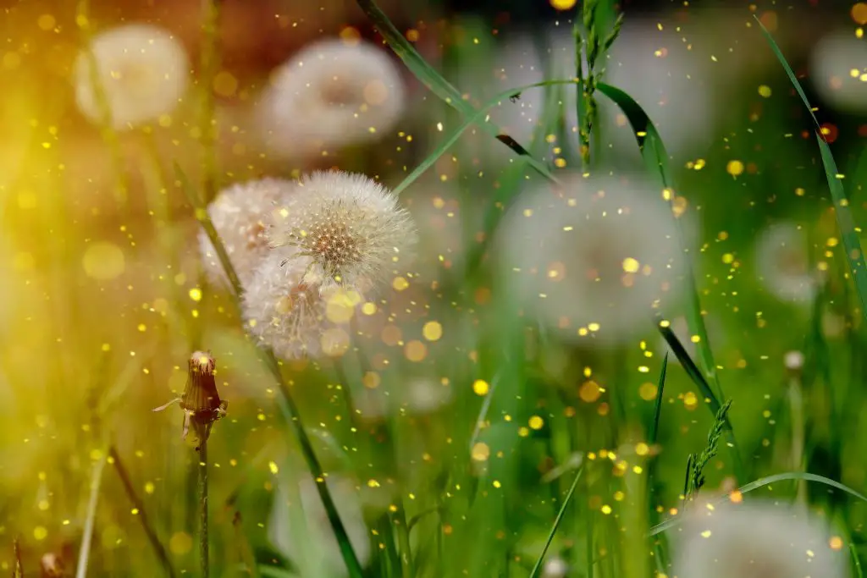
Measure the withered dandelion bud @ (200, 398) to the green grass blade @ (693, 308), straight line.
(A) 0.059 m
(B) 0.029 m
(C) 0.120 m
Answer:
(C) 0.120 m
